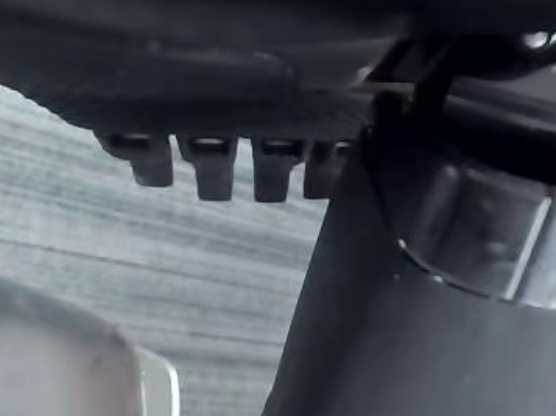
In the real scene, the spot at [352, 340] and the spot at [204, 292] are separated by 490 mm, point to point.
The estimated distance from the spot at [42, 401] to the spot at [49, 232] is 380 mm.
The 3D distance between the spot at [206, 251] and the spot at [30, 337] comes to 412 mm.
Out of the spot at [206, 251] and the spot at [352, 340], the one further from the camera is the spot at [206, 251].
